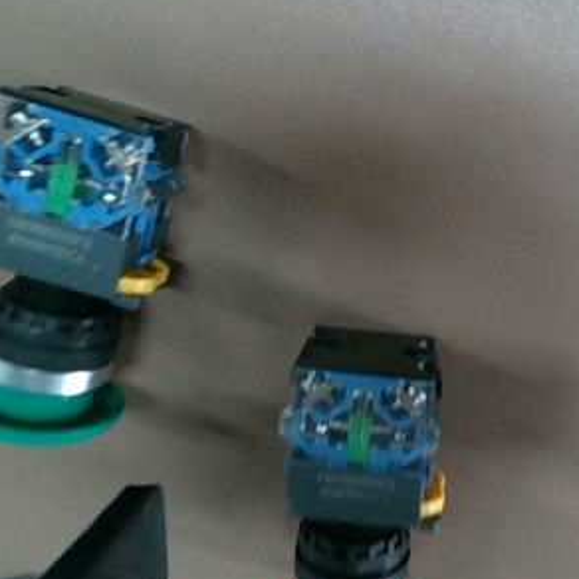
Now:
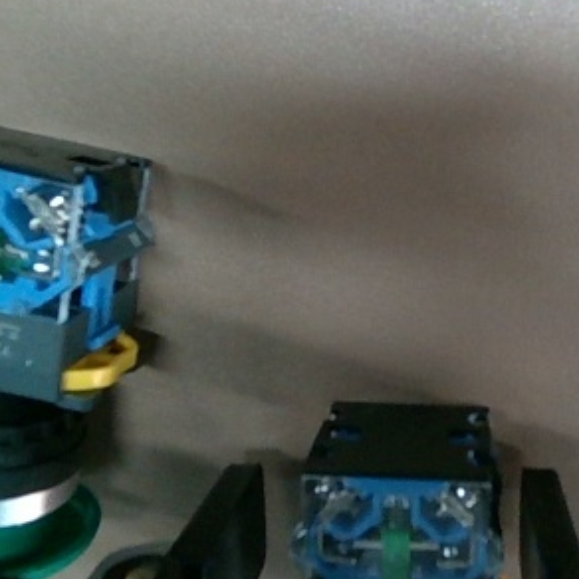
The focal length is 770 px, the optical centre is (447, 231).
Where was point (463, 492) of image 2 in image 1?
[413, 391]
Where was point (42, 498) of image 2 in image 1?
[88, 377]
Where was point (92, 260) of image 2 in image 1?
[150, 195]
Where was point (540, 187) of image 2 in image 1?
[488, 170]
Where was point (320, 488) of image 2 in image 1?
[306, 381]
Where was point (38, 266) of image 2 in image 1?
[108, 196]
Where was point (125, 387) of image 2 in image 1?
[150, 303]
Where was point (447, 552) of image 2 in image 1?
[398, 435]
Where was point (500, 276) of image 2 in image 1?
[452, 236]
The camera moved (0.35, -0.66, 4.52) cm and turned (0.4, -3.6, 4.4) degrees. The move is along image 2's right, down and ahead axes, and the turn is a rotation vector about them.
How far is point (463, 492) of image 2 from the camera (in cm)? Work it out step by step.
Match in image 1: (413, 391)
Lens distortion: small
Without the rotation = (413, 391) rotated by (-0.4, 3.6, -4.4) degrees = (474, 397)
Disparity in y = 397 − 492 = -95 px
Pixels from centre = 397 − 231 = 166 px
Depth = (focal length × move down − pixels from centre × move ahead) / disparity = (770 × (-0.66) − 166 × 4.52) / (-95) = (-508.2 − 750.32) / (-95) = -1258.52 / (-95) = 13.2 cm
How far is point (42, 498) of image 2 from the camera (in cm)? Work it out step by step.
Match in image 1: (88, 377)
Lens distortion: small
Without the rotation = (88, 377) rotated by (-0.4, 3.6, -4.4) degrees = (157, 403)
Disparity in x = 157 − 42 = 115 px
Pixels from centre = 157 − 447 = -290 px
Depth = (focal length × move right − pixels from centre × move ahead) / disparity = (770 × 0.35 − (-290) × 4.52) / 115 = (269.5 − (-1310.8)) / 115 = 1580.3 / 115 = 13.7 cm
